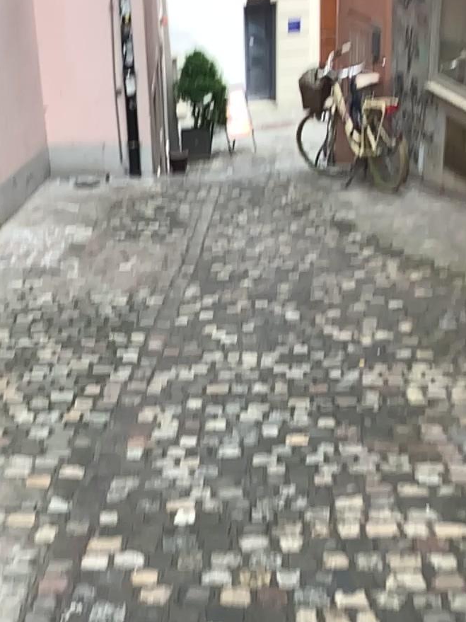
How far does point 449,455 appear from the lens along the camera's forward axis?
390 cm

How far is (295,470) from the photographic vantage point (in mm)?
3755

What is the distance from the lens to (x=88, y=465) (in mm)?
3803

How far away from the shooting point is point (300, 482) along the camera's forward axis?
145 inches

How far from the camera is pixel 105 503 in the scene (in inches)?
139

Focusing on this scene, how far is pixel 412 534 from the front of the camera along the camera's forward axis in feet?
11.0
